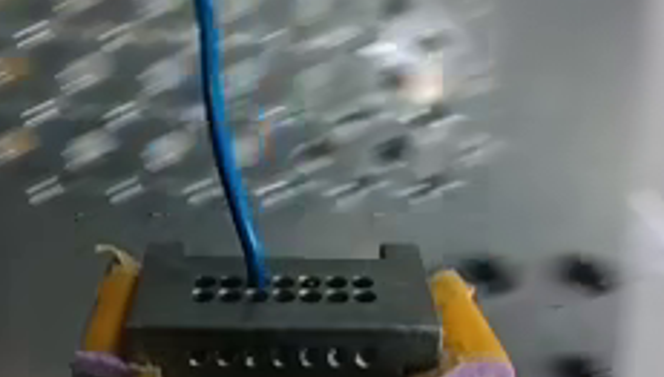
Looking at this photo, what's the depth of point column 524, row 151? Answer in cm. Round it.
About 24 centimeters from the camera.
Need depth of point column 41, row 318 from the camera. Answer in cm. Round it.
Depth: 22 centimeters.
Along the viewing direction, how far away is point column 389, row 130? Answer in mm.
That's 233 millimeters.
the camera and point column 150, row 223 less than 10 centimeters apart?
no
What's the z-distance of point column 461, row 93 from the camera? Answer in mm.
The camera is 235 millimeters from point column 461, row 93.
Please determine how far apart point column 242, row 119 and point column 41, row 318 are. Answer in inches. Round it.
The distance is about 3 inches.
